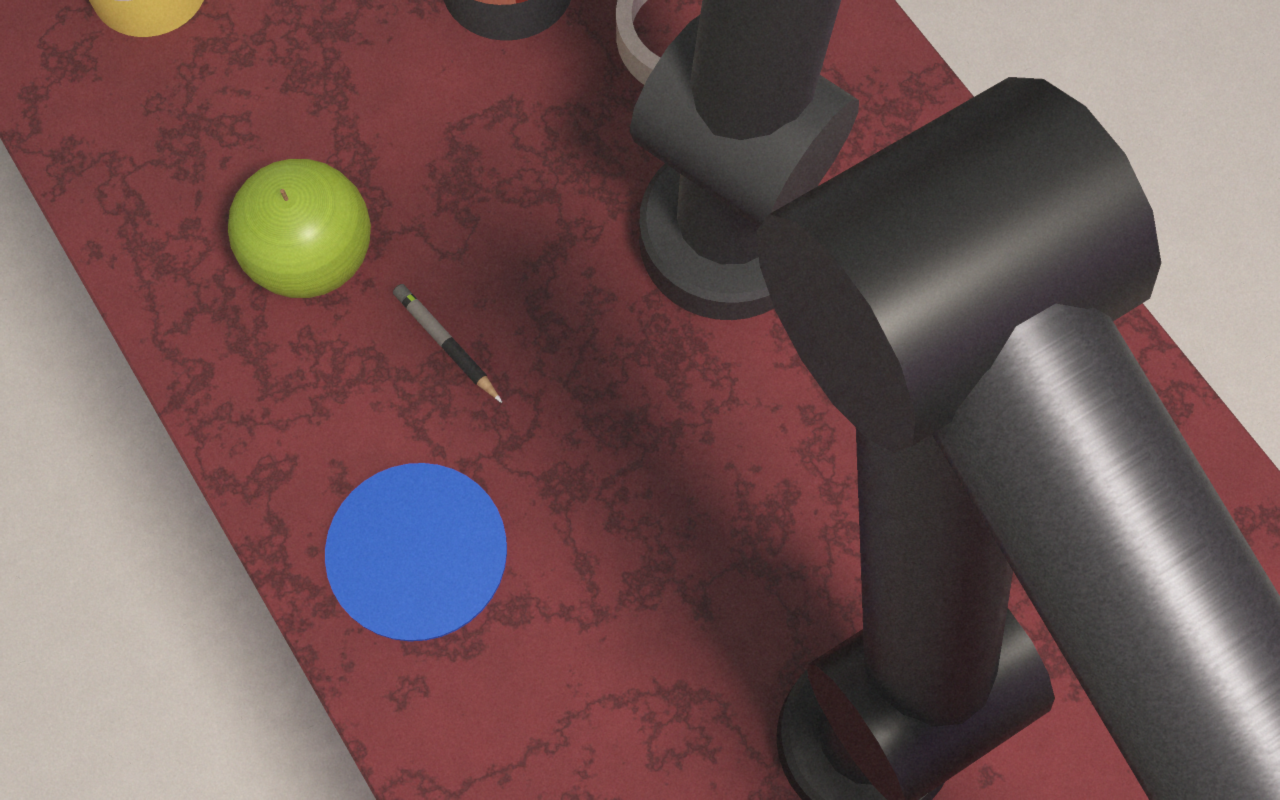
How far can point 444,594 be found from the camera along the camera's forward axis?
0.839 meters

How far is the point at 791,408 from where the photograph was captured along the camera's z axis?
88.2 centimetres

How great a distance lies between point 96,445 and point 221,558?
184 mm

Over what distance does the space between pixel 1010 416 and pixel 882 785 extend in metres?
0.309

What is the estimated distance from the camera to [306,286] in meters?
0.858

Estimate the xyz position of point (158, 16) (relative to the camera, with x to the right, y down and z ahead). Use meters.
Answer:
(-0.307, -0.244, 0.946)

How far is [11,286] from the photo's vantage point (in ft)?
5.245

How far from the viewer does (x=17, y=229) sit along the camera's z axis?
1.621 metres

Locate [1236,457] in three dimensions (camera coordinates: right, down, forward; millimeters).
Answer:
(351, 34, 875)

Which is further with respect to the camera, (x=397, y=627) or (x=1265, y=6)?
(x=1265, y=6)

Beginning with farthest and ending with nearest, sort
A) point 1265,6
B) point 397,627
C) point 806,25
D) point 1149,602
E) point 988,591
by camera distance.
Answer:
point 1265,6 → point 397,627 → point 806,25 → point 988,591 → point 1149,602

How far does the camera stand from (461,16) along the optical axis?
0.956 m

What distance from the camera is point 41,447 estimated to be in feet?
5.049

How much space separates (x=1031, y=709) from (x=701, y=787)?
24.8 cm

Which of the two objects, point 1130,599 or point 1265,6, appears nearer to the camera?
point 1130,599

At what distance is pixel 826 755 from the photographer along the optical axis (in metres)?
0.778

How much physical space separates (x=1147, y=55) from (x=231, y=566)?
3.817ft
